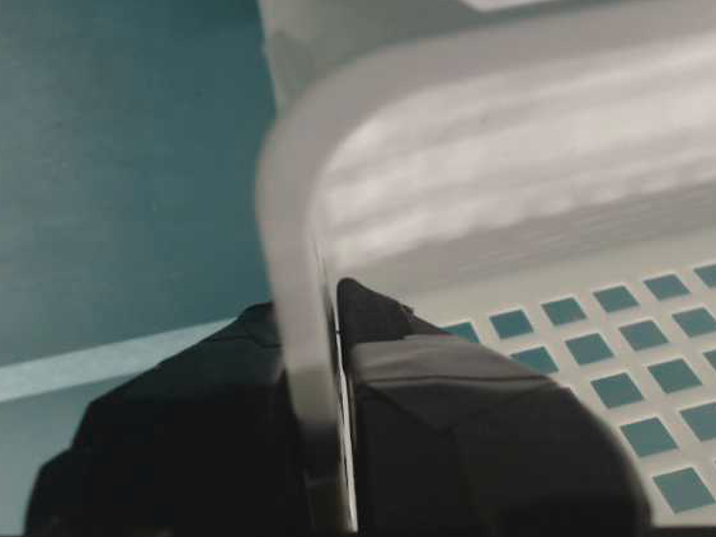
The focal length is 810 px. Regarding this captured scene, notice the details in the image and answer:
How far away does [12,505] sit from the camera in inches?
10.67

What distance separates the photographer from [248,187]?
234mm

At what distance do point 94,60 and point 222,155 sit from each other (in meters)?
0.042

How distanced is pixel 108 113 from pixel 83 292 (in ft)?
0.184

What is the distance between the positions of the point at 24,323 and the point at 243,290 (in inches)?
2.58

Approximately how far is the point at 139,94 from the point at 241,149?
0.104 feet

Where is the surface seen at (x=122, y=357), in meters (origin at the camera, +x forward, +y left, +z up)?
(0.252, 0.074, -0.028)

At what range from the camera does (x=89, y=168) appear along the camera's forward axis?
22.2 centimetres

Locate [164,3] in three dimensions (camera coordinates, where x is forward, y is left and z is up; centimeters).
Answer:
(20.5, 5.0, 6.8)

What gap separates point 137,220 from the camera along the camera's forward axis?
9.12 inches

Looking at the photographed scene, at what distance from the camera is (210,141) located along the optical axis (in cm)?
22.5

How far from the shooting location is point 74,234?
230 mm

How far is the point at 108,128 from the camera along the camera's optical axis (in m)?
0.218

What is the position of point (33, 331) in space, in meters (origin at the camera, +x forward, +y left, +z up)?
(0.242, 0.098, -0.019)

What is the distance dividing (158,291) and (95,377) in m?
0.037

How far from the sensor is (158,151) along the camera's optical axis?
0.223m

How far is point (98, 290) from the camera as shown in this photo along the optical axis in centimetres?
23.9
